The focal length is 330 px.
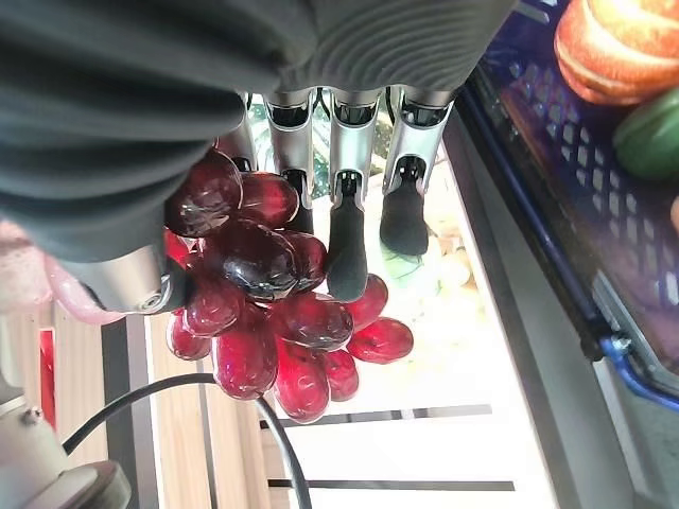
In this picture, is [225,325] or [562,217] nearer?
[225,325]

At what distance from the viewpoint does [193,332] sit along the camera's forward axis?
99 millimetres

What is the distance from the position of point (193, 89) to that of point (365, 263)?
0.268ft

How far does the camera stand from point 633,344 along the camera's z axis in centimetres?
25.5

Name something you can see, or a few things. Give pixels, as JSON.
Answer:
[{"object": "grapes", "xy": [277, 319]}]

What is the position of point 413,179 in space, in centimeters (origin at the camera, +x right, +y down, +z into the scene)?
(3.2, -3.2, 11.8)

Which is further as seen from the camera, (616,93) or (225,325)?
(616,93)

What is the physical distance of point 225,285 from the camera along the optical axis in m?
0.098

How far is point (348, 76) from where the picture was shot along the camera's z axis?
70mm

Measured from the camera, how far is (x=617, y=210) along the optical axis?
30.2cm

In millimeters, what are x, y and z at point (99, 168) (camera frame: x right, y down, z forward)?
(-31, -14, 45)

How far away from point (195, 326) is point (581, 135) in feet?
1.306

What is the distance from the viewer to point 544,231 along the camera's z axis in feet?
0.934

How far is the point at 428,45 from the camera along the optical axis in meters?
0.062

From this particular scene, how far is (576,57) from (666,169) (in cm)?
12.7

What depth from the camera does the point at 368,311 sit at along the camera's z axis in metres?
0.131

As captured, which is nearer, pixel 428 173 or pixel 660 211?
pixel 428 173

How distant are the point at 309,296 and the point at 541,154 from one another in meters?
0.309
